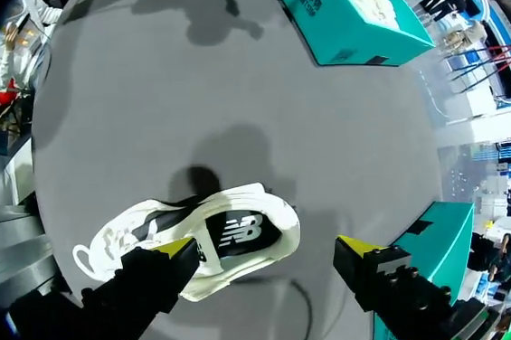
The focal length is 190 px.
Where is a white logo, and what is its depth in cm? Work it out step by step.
Location: (245, 231)
Endpoints: (222, 234), (260, 225)
Span in pixels = √((260 - 222)² + (234 - 225)²) = 39 px
Physical span ≈ 4.6 cm
Depth = focal length · physical span / span in pixels = 190 · 4.6 / 39 = 22.4 cm
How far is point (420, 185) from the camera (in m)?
0.37
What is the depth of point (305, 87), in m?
0.30
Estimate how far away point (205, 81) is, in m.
0.26
